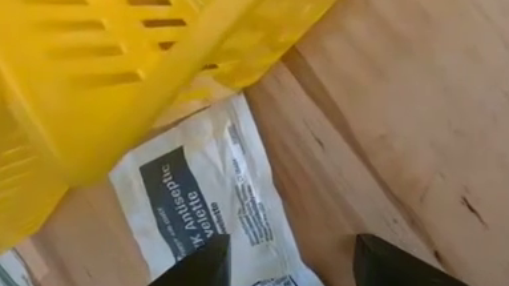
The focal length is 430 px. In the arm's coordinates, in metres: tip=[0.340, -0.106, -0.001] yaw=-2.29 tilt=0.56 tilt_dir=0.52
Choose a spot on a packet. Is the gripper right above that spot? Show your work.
Packet: pixel (257, 238)
Where the gripper would land: (312, 240)
Error right in the image: about -0.016 m
Error up in the image: about -0.002 m
Image right, in the arm's axes = (cos(yaw), sin(yaw)) = (cos(-2.29), sin(-2.29)) = (-0.659, -0.752)
Image up, in the arm's axes = (-sin(yaw), cos(yaw)) = (0.752, -0.659)
Move = error right * image right + error up * image up = -0.016 * (-0.659, -0.752) + (-0.002) * (0.752, -0.659) = (0.009, 0.013) m
Goal = tip + move = (0.340, -0.106) + (0.009, 0.013) = (0.349, -0.093) m
Length of the move = sqrt(0.009^2 + 0.013^2) = 0.016 m
Lined up (within 0.02 m)? 0.016 < 0.02, so yes
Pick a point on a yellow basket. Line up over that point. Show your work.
Yellow basket: pixel (65, 57)
Where the gripper would land: (312, 240)
Error right in the image: about -0.032 m
Error up in the image: about 0.045 m
Image right, in the arm's axes = (cos(yaw), sin(yaw)) = (cos(-2.29), sin(-2.29)) = (-0.659, -0.752)
Image up, in the arm's axes = (-sin(yaw), cos(yaw)) = (0.752, -0.659)
Move = error right * image right + error up * image up = -0.032 * (-0.659, -0.752) + 0.045 * (0.752, -0.659) = (0.055, -0.006) m
Goal = tip + move = (0.340, -0.106) + (0.055, -0.006) = (0.395, -0.112) m
Length of the move = sqrt(0.055^2 + (-0.006)^2) = 0.055 m
Already lined up (within 0.02 m)? 0.055 >= 0.02, so no
